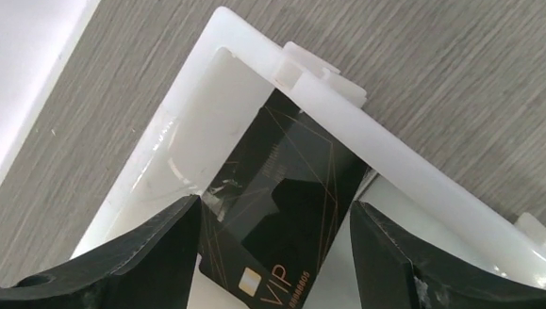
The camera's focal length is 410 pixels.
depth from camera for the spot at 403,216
18.2 centimeters
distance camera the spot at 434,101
17.7 centimeters
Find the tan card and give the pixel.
not found
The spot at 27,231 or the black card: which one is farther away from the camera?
the spot at 27,231
